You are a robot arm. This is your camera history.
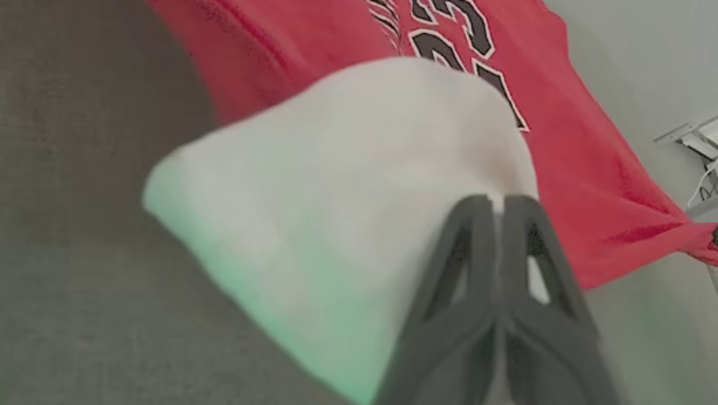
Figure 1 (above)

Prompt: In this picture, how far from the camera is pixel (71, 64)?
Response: 20.1 centimetres.

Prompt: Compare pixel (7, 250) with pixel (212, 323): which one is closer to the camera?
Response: Pixel (7, 250).

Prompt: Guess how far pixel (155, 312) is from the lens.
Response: 19.3 centimetres.

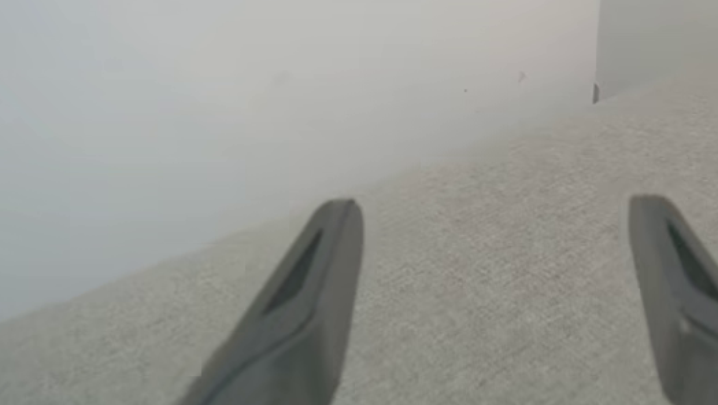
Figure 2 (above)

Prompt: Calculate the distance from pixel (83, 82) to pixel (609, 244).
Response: 31.4 centimetres.

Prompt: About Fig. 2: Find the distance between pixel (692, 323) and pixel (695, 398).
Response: 0.8 centimetres.

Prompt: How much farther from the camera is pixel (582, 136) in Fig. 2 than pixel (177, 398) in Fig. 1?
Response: 16.1 centimetres.

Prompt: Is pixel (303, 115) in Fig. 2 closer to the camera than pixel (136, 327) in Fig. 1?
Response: No.

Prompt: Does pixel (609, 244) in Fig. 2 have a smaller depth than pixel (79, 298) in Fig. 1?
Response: No.

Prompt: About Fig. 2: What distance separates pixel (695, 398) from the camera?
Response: 7.5 centimetres.

